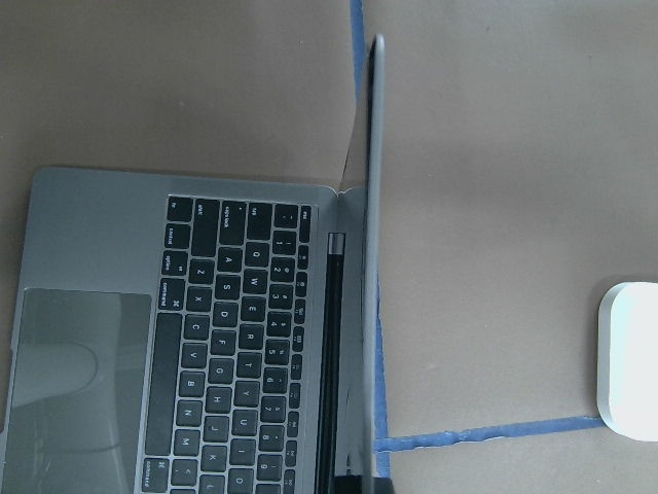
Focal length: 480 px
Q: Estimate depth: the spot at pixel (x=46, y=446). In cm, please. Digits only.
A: 31.8
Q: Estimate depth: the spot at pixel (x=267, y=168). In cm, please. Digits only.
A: 35.8
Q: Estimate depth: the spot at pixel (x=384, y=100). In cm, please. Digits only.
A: 37.6
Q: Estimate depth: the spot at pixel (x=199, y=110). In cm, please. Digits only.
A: 35.6
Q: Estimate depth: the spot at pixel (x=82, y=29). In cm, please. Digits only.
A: 35.1
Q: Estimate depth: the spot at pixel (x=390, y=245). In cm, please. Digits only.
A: 36.4
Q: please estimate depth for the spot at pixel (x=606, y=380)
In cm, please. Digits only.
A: 36.8
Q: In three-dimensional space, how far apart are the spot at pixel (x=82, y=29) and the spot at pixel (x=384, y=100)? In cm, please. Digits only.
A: 23.0
